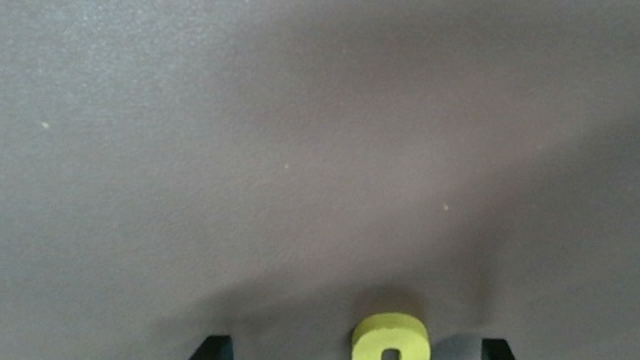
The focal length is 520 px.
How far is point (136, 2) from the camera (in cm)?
12.7
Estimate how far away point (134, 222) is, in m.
0.142
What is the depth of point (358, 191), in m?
0.143
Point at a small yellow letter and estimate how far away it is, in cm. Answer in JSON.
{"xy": [387, 331], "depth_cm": 14.5}
